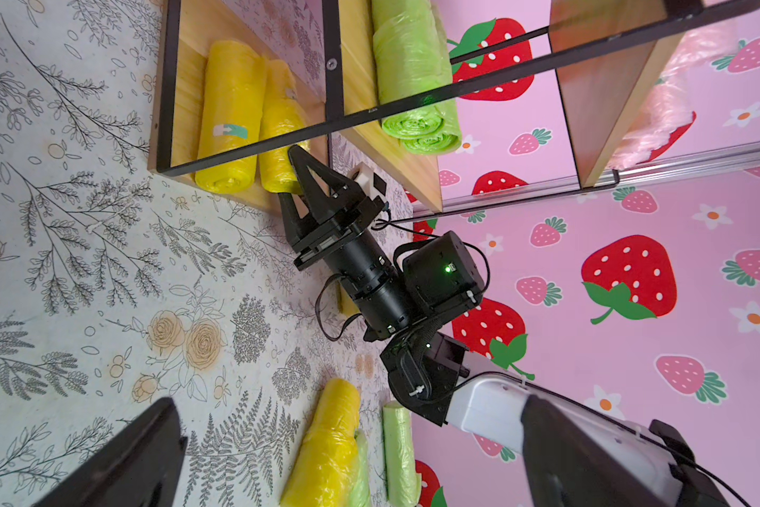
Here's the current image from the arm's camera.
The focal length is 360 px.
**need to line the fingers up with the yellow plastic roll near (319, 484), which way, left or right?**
left

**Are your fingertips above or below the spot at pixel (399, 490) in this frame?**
above

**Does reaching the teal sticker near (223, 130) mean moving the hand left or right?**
left

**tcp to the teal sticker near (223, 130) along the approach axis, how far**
9 in

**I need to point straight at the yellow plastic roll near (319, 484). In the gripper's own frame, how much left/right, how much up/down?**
left by 2 in / down by 12 in

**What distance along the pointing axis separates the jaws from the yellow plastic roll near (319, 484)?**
6 in

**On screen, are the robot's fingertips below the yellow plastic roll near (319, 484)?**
no

